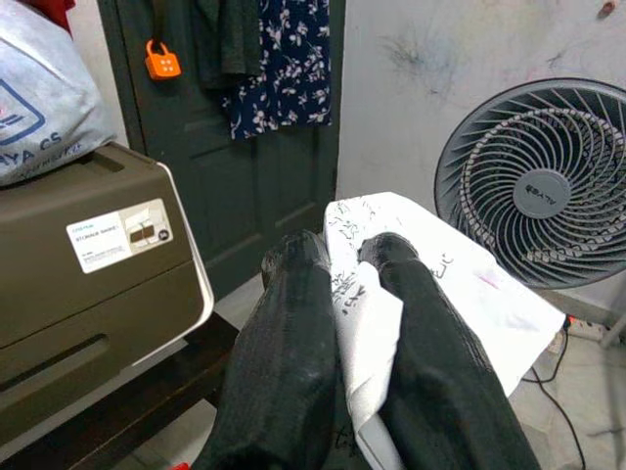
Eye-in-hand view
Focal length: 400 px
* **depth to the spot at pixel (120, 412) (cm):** 52.1
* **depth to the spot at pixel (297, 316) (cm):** 6.0
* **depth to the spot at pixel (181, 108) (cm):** 100.9
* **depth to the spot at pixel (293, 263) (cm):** 7.3
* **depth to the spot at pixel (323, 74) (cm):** 124.7
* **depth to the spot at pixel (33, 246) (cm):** 37.1
